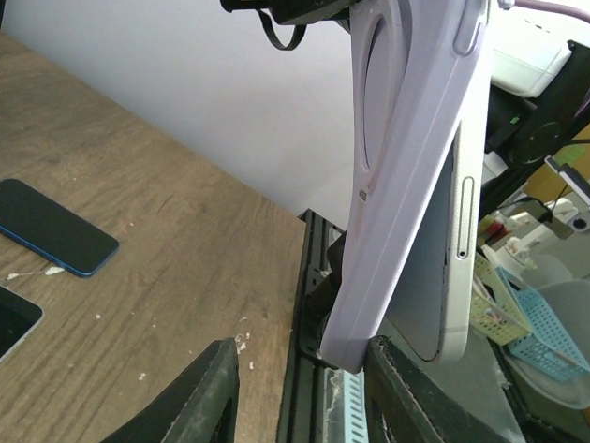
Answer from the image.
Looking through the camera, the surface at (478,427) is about 58 millimeters away.
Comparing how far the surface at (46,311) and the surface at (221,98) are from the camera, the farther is the surface at (221,98).
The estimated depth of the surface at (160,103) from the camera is 761 millimeters.
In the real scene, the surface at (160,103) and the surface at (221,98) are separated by 130 millimeters, point to point.
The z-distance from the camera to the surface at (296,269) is 648 millimeters.
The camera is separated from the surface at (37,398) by 296 millimeters.
